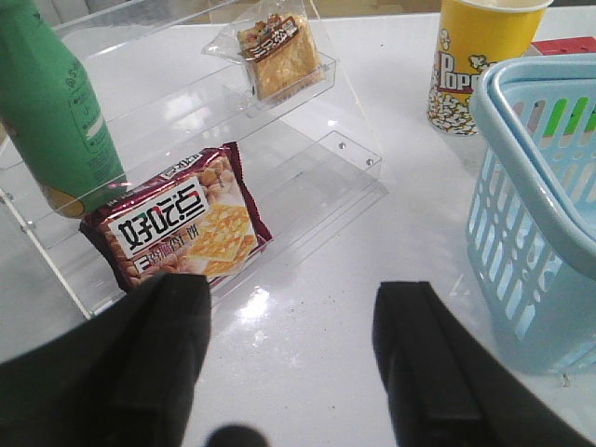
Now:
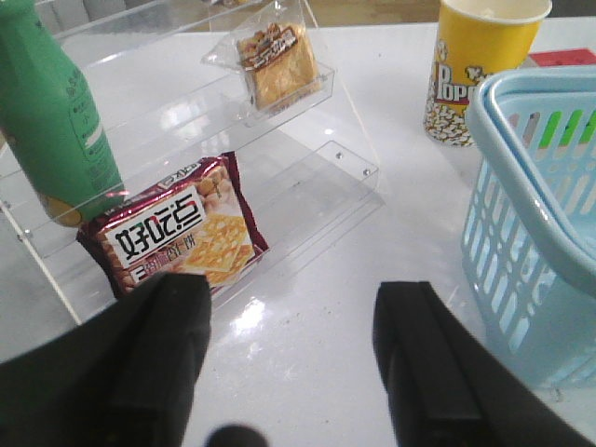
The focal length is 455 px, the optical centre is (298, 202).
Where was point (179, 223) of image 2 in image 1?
[182, 214]
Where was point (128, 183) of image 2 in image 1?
[130, 174]
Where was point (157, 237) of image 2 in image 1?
[160, 228]
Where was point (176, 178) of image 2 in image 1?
[178, 169]
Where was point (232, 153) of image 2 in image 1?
[234, 143]
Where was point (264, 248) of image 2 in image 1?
[268, 238]
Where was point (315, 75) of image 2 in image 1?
[316, 65]
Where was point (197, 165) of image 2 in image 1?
[199, 155]
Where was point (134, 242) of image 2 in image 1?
[137, 232]
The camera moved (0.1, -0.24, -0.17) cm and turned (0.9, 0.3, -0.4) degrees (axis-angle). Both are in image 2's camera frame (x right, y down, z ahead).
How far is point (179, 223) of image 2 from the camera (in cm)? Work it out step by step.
In image 1: (182, 214)
Lens distortion: small
Without the rotation = (182, 214) rotated by (-0.9, -0.3, 0.4) degrees = (179, 220)
Parallax in y = 220 - 223 = -3 px, too small to triangulate
Depth ≈ 38.5 cm
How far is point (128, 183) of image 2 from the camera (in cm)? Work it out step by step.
In image 1: (130, 174)
Lens distortion: small
Without the rotation = (130, 174) rotated by (-0.9, -0.3, 0.4) degrees = (128, 180)
Parallax in y = 180 - 183 = -3 px, too small to triangulate
Depth ≈ 38.4 cm
